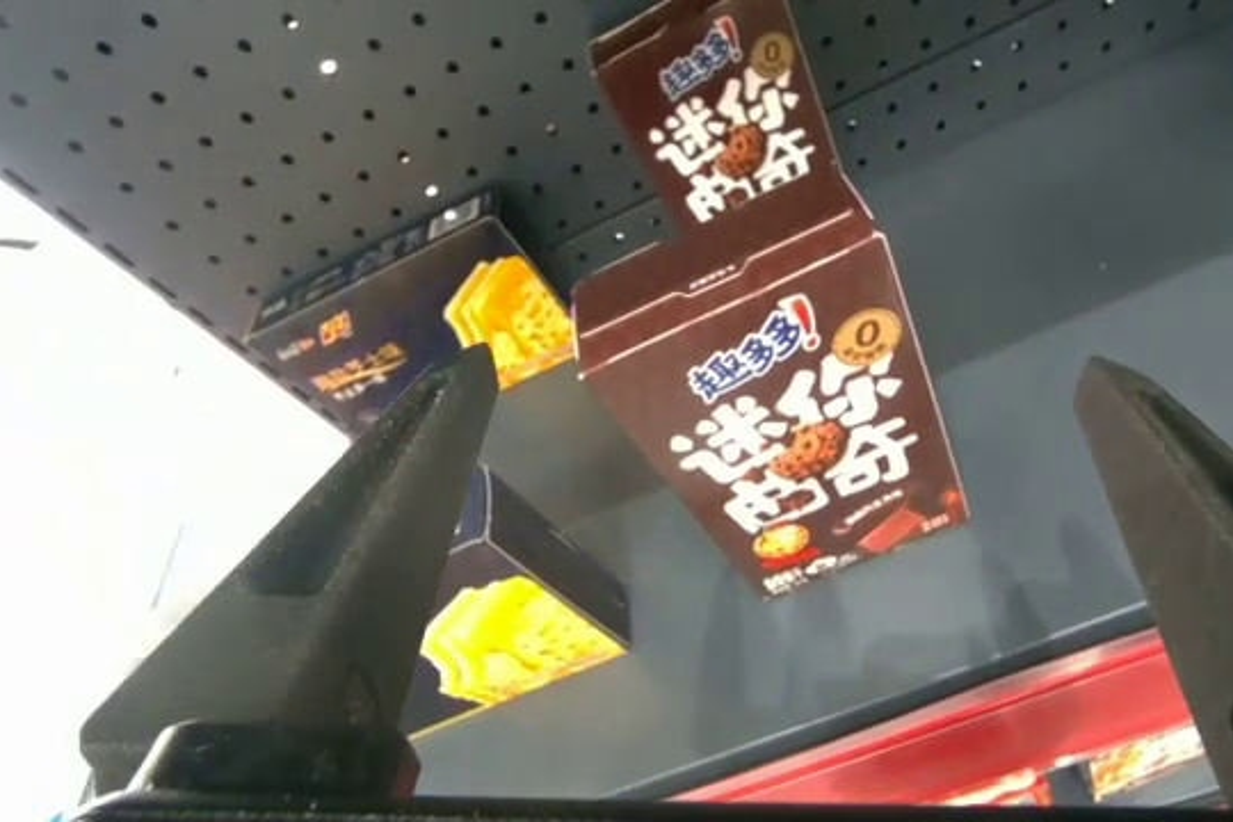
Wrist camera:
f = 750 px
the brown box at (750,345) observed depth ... 21 cm
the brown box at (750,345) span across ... 9 cm
